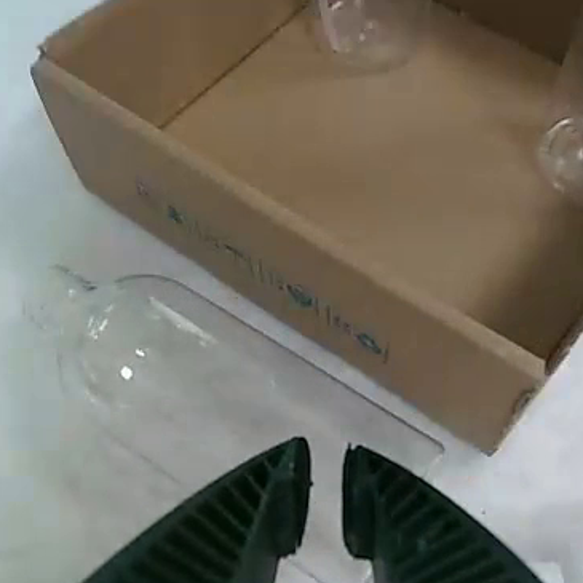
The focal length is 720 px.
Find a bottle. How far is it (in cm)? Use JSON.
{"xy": [189, 388], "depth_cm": 21.4}
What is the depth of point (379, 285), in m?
0.17
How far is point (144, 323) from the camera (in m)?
0.22
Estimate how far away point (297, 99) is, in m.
0.28
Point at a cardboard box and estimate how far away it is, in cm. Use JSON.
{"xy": [380, 208], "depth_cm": 25.0}
